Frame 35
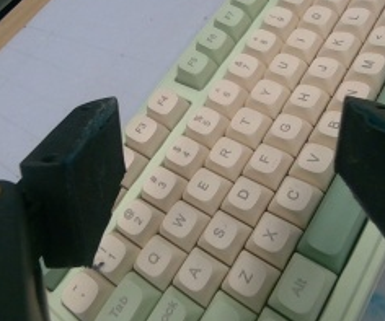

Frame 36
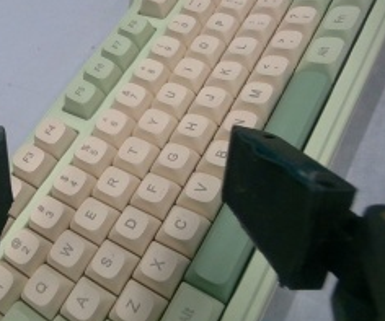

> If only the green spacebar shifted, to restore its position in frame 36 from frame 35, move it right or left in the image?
left
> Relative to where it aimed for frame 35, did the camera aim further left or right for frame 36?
right
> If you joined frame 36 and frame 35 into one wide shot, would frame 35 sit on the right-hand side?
no
